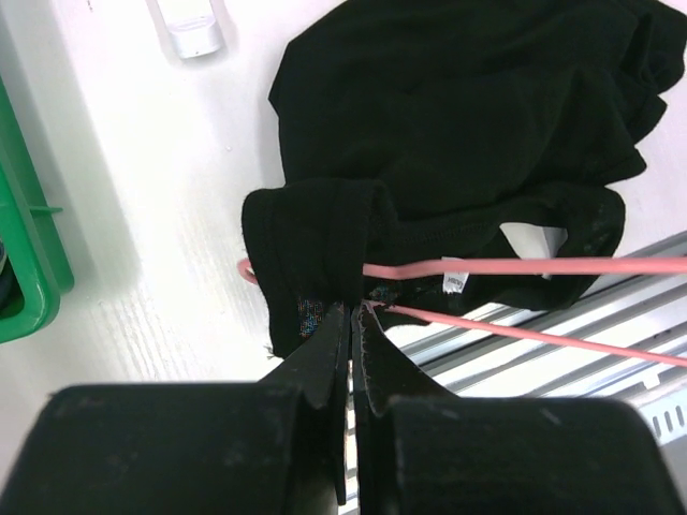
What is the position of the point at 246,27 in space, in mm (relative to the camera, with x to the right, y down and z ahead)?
(-66, -148, 267)

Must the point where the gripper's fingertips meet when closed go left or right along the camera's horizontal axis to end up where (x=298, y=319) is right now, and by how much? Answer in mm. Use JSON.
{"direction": "left", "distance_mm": 21}

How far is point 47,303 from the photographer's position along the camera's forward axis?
20.6cm

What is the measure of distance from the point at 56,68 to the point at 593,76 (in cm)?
33.1

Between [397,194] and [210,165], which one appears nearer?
[397,194]

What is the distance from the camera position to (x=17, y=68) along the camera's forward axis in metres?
0.250

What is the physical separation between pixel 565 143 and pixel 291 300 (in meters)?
0.207

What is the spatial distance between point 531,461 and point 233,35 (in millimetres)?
297

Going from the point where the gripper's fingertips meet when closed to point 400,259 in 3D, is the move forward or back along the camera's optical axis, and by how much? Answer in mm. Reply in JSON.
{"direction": "forward", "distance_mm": 57}

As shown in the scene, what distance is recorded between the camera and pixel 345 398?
7.8 centimetres

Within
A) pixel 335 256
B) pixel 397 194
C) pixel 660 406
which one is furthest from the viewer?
pixel 660 406

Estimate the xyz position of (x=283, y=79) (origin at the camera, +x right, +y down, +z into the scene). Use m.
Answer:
(-0.039, -0.107, 0.249)

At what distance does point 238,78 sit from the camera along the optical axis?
0.269 metres

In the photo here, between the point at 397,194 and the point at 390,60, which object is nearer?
the point at 397,194

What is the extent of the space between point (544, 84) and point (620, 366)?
0.225 metres

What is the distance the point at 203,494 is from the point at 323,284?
0.424 ft

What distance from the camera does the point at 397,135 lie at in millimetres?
229

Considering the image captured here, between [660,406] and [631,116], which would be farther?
[660,406]

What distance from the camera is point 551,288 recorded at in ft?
0.960

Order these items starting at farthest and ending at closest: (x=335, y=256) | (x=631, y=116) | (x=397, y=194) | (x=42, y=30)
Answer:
1. (x=631, y=116)
2. (x=42, y=30)
3. (x=397, y=194)
4. (x=335, y=256)

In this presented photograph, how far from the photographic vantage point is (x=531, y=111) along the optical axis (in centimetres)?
25.0

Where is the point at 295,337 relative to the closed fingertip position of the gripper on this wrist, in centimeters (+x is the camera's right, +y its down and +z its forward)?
(-2.2, 1.3, 1.8)

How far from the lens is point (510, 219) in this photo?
0.266 metres

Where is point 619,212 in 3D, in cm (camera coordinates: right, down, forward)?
(18.4, -3.1, 28.3)

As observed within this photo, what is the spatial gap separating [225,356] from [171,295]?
0.177ft

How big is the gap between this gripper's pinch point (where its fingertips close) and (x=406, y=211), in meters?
0.091

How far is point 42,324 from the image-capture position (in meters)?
0.207
